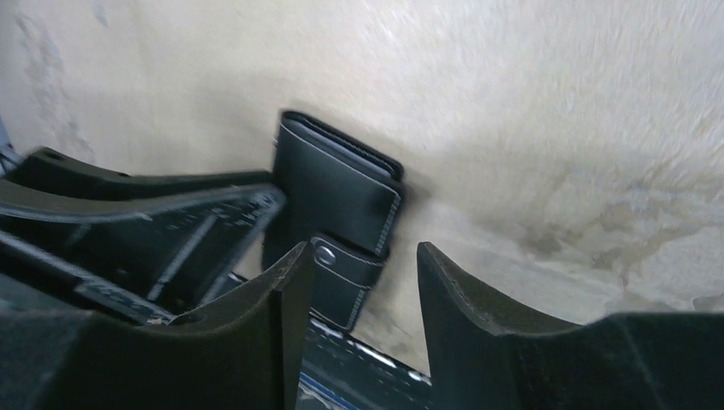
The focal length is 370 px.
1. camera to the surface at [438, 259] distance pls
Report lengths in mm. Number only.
121
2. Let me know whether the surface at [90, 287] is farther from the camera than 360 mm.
No
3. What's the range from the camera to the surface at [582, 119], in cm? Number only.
12.6
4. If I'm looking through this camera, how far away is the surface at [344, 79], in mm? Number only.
173
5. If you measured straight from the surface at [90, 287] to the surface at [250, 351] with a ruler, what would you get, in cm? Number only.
13.0
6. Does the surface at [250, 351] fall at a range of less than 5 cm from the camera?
No
